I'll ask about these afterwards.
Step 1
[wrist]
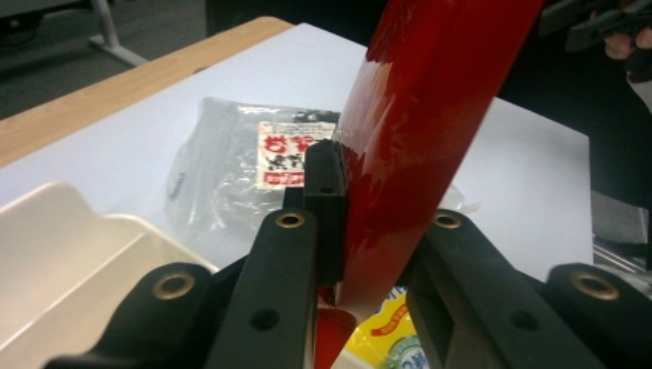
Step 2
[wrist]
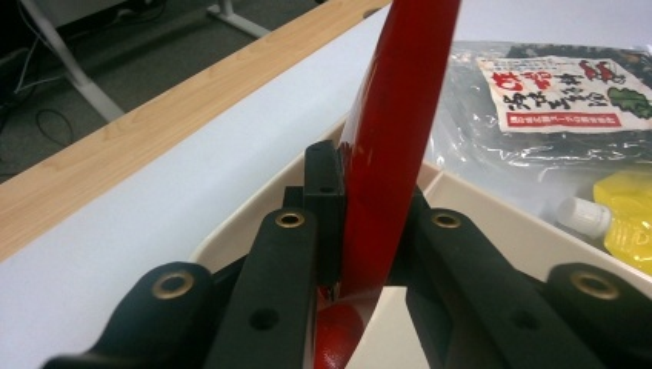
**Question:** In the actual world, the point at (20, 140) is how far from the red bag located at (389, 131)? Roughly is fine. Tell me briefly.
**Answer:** 158 cm or so.

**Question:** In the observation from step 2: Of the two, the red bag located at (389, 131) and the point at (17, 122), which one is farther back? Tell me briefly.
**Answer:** The point at (17, 122).

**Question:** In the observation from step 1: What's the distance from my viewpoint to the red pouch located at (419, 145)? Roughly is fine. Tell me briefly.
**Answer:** Depth: 6 cm.

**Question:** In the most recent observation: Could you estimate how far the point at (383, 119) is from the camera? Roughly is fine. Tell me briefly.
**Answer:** It's about 6 cm away.

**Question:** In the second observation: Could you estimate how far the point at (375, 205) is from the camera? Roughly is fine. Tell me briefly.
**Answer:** Around 7 cm.

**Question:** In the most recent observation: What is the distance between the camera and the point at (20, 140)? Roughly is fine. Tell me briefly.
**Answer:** Depth: 118 cm.

